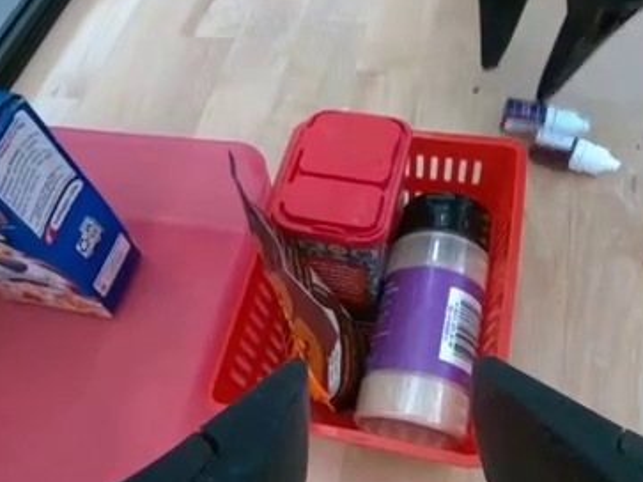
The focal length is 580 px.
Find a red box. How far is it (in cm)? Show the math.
Location: (337, 192)
Endpoints: (318, 273), (355, 114)
Size in the image = √((355 − 318)² + (273 − 114)²) = 163 px
Physical size ≈ 7.1 cm
Depth = focal length × physical size ÷ size in the image = 580 × 7.1 ÷ 163 = 25.3 cm
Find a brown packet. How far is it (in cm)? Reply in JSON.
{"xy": [330, 344], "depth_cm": 18.6}
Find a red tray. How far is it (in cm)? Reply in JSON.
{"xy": [77, 388], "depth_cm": 29.7}
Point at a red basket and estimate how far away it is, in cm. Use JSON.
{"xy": [472, 165], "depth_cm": 28.0}
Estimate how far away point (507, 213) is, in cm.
25.8
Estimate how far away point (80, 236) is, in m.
0.275
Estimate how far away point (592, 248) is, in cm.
30.0
